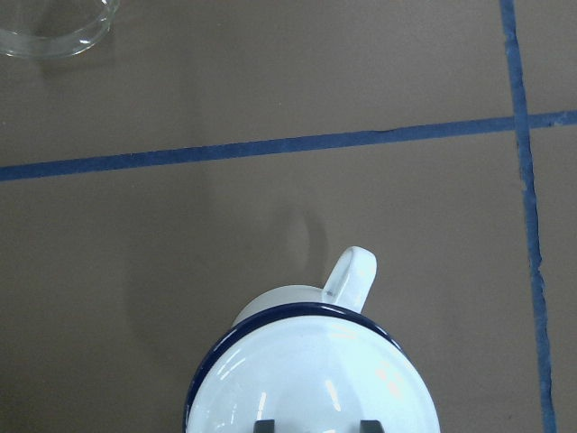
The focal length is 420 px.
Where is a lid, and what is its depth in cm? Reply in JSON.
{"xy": [307, 365], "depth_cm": 15.9}
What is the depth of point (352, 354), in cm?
16.2
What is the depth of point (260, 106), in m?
0.285
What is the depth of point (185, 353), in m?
0.286
